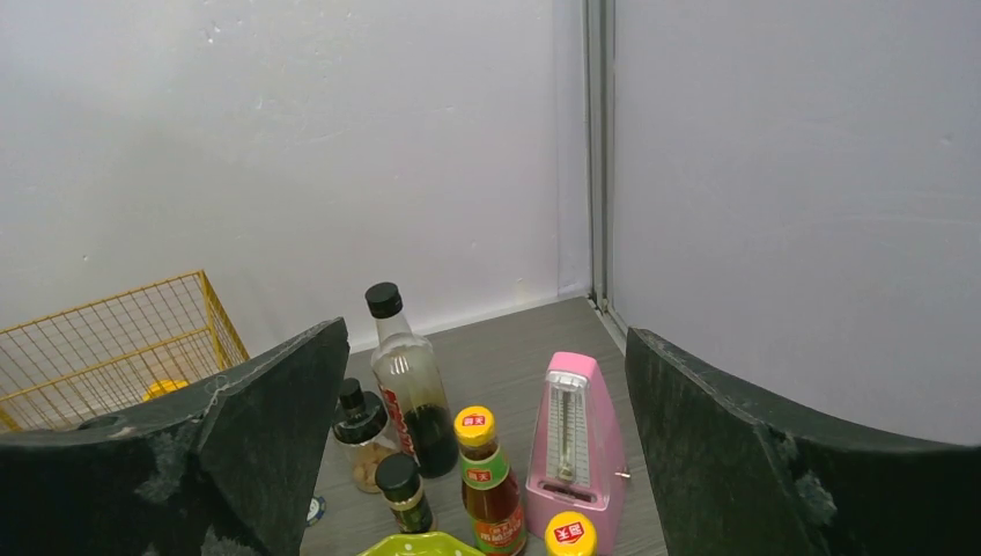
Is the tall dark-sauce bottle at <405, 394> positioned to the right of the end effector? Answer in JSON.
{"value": false}

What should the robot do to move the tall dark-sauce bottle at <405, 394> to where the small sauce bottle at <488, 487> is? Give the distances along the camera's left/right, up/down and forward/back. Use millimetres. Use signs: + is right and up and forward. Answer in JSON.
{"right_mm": 84, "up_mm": -58, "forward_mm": -84}

